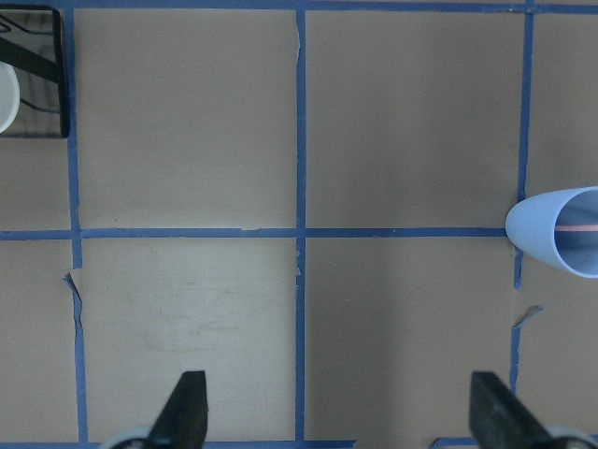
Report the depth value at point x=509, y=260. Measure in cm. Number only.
47.7
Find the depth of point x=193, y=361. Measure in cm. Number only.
47.6
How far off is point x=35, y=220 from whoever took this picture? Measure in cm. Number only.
45.9
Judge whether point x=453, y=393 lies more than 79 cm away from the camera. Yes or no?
No
